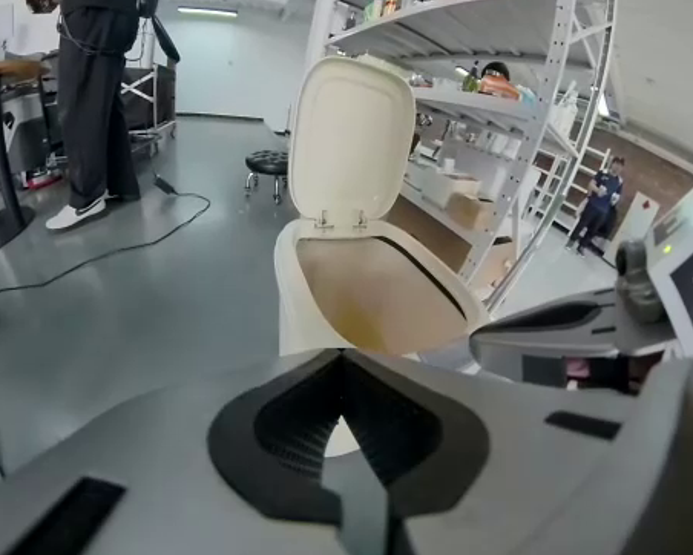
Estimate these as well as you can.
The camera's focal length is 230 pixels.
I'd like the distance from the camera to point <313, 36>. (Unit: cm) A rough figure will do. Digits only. 133
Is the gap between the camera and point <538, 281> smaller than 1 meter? no
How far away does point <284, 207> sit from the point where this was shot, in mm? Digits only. 1205
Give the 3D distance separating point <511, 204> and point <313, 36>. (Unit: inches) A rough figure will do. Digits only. 85
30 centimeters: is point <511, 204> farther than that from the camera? yes
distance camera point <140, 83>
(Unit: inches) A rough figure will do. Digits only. 42
